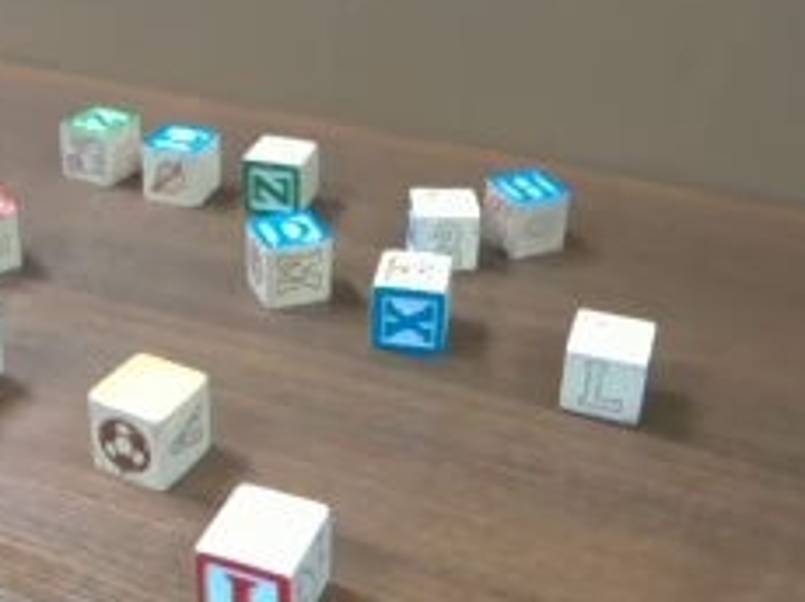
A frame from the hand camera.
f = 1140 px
Before I pick it up, is the cream cube at (148, 400) wider than 0.96 in? Answer yes or no. -> yes
I'm wondering how far the green-faced cube at (99, 145) is from the cream cube at (148, 400). -> approx. 10 in
Of the green-faced cube at (99, 145) and the cream cube at (148, 400), which lies nearer to the camera? -> the cream cube
